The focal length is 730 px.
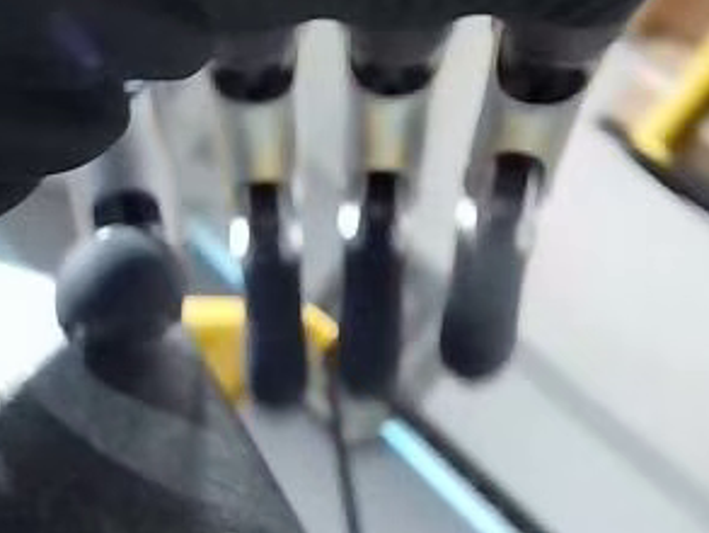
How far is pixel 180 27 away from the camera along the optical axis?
67mm

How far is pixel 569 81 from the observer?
0.424 feet

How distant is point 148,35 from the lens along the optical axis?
0.065 metres

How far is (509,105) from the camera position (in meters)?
0.135

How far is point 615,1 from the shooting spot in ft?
0.345

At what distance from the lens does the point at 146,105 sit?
12.3cm

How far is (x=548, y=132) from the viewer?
0.140 meters

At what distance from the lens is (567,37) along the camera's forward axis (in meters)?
0.114

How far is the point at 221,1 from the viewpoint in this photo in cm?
7.0
